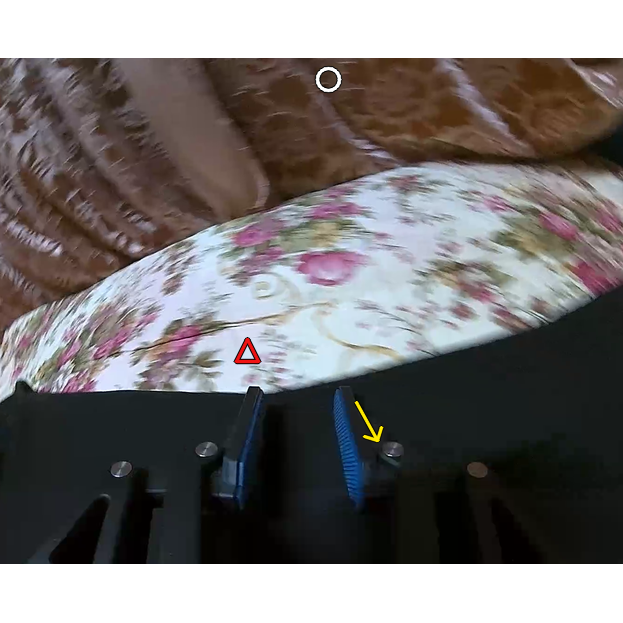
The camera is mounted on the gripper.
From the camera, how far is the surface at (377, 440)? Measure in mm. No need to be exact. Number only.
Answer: 80
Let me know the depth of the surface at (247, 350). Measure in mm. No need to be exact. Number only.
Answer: 199
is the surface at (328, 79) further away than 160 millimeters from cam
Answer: Yep
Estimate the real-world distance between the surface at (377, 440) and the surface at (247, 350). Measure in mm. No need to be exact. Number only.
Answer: 137
